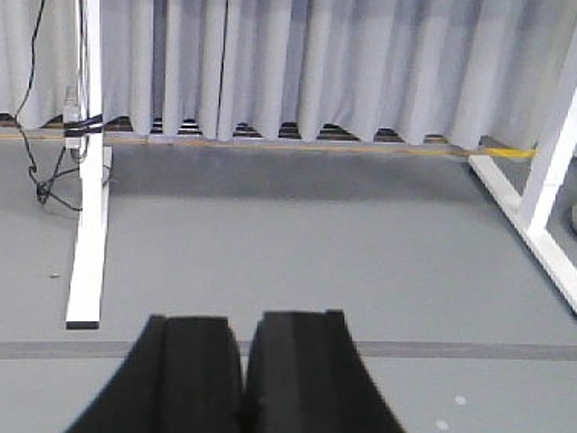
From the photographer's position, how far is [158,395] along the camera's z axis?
0.103m

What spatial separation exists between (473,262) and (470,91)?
57.5 cm

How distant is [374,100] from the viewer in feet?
6.829

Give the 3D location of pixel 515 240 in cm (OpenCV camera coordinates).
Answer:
(54.8, 5.8, 187.5)

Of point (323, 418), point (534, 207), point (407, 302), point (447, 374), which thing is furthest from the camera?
point (534, 207)

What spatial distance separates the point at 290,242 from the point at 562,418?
0.664 metres

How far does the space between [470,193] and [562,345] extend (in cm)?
57.6

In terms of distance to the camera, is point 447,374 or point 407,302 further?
point 407,302

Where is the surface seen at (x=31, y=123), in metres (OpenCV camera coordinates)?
(-0.689, -0.250, 1.976)

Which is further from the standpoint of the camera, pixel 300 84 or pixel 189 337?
pixel 300 84

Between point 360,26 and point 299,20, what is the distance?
16.8cm

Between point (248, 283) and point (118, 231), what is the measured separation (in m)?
0.335

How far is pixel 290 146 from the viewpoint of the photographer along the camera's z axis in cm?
213.4

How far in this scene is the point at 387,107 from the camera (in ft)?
7.096

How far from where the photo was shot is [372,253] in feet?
5.757

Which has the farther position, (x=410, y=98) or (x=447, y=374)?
(x=410, y=98)

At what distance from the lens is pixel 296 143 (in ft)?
7.008

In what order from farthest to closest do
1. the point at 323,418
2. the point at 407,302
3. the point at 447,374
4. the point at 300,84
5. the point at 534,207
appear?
the point at 300,84 → the point at 534,207 → the point at 407,302 → the point at 447,374 → the point at 323,418

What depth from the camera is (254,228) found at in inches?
70.08

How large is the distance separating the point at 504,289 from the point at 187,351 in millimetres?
1668

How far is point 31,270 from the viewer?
5.080ft

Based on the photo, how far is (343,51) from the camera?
2.048 metres

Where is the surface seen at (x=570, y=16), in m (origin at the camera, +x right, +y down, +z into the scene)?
(0.753, -0.539, 2.050)
